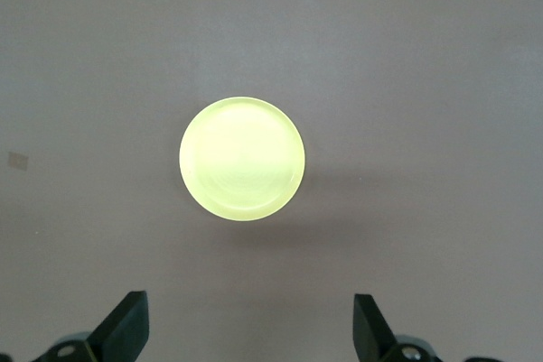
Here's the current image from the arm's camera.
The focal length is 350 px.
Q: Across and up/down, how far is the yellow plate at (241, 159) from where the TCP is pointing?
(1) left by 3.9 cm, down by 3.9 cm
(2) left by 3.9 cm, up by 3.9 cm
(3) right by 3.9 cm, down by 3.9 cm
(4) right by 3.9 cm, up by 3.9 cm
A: (2) left by 3.9 cm, up by 3.9 cm
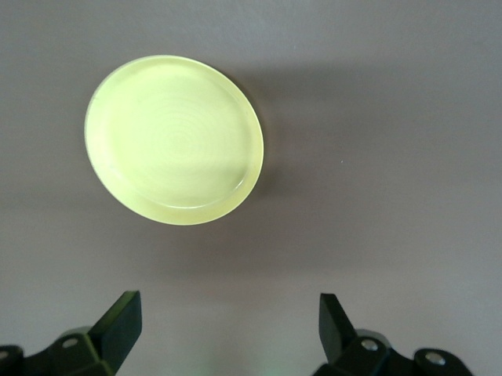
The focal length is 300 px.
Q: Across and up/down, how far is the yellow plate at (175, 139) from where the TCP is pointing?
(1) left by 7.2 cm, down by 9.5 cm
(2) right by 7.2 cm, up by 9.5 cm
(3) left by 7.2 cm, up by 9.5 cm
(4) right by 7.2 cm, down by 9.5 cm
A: (3) left by 7.2 cm, up by 9.5 cm
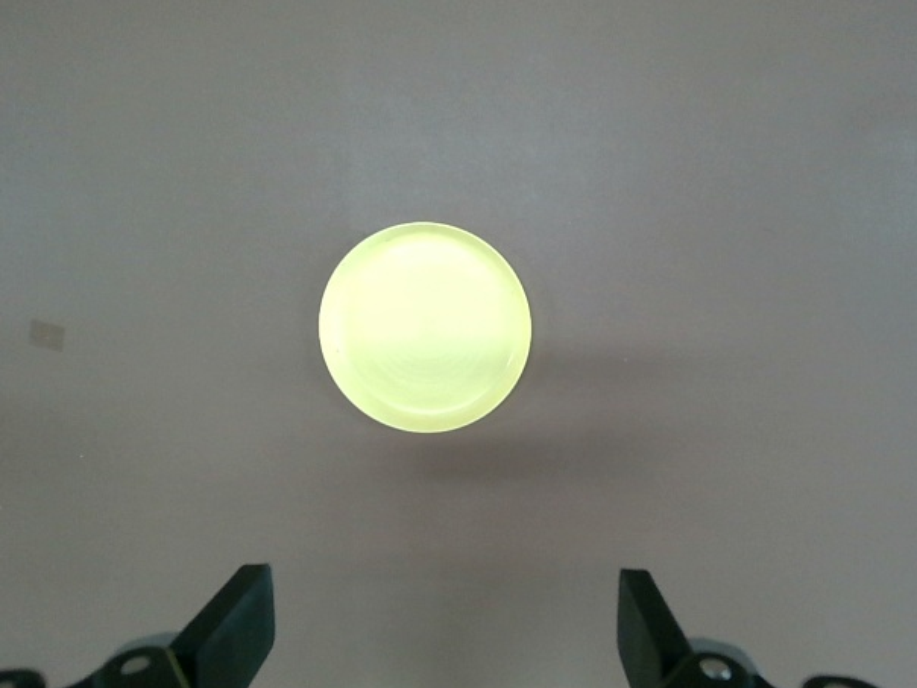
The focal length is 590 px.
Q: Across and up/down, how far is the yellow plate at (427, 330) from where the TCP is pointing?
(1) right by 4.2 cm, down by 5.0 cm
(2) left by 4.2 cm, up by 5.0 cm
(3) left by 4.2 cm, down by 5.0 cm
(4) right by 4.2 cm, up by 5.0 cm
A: (2) left by 4.2 cm, up by 5.0 cm
